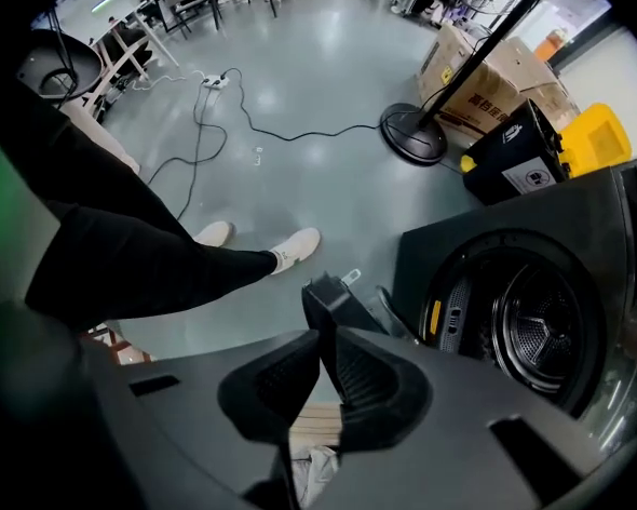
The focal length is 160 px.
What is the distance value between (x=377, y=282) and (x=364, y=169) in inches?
20.49

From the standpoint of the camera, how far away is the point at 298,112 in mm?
674

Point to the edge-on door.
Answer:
[392,312]

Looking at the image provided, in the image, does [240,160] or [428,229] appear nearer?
[428,229]

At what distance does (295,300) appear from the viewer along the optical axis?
67.5 cm

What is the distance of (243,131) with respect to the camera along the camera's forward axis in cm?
67.2

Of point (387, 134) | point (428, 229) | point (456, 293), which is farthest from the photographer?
point (387, 134)

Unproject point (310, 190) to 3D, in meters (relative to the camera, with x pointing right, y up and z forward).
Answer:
(-0.037, 0.279, 0.677)

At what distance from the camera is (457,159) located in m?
0.680

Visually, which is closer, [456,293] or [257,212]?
[456,293]

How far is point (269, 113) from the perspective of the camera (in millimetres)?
672

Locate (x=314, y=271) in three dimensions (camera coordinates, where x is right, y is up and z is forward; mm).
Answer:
(-16, -70, 676)

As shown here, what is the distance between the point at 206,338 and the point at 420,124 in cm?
152.2

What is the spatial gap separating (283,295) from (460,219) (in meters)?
0.675

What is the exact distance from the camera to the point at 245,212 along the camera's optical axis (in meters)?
0.675

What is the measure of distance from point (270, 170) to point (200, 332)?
851mm

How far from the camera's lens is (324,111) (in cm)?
67.5

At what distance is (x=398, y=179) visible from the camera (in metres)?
0.680
